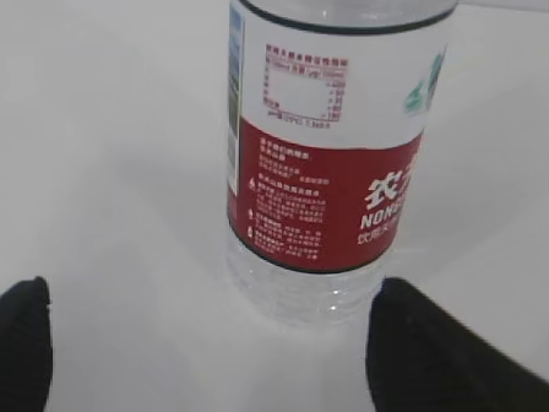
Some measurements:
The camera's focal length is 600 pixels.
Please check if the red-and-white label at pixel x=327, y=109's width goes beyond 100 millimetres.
no
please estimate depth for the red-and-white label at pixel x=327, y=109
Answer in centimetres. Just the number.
16.1
